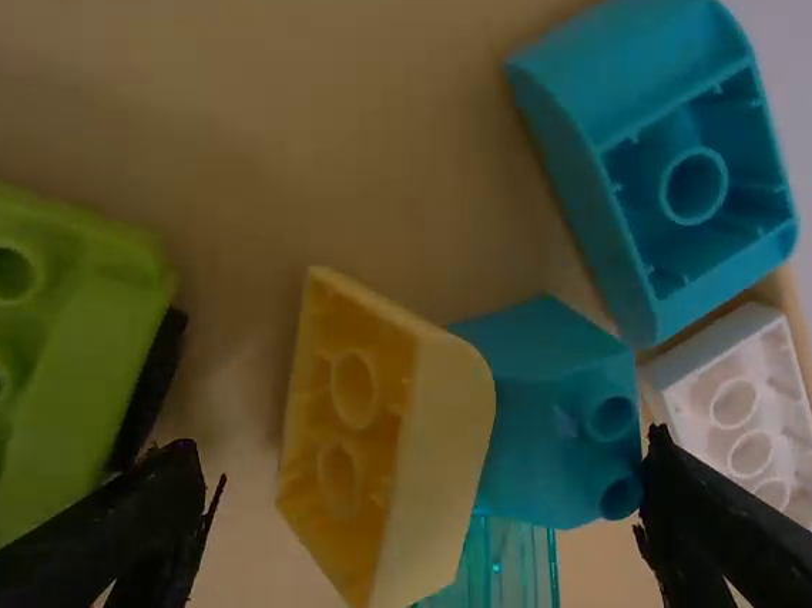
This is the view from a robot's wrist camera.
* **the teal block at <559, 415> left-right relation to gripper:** right
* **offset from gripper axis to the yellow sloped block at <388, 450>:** 0.2 inches left, then 0.5 inches up
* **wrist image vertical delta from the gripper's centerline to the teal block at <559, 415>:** 0.5 inches up
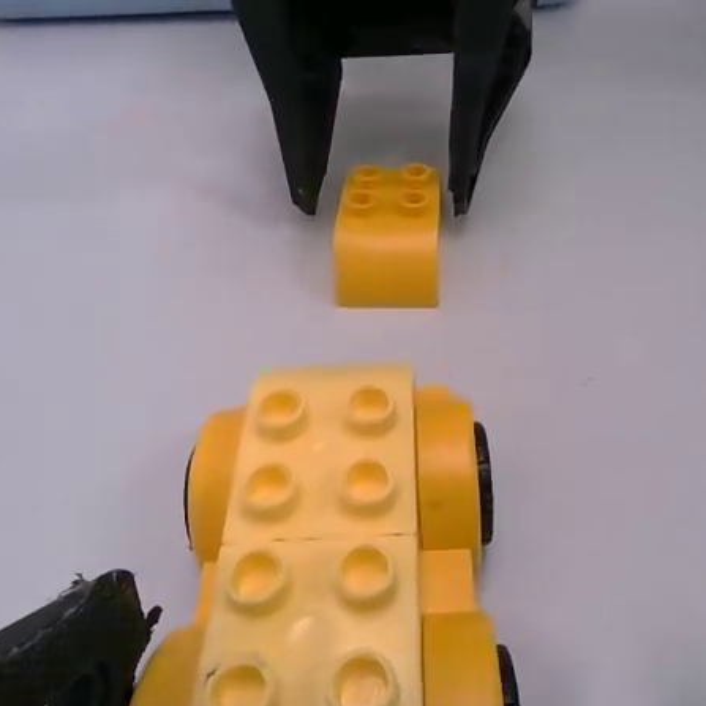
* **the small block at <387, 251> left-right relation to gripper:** left
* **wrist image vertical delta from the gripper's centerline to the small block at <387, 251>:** 1.1 inches up
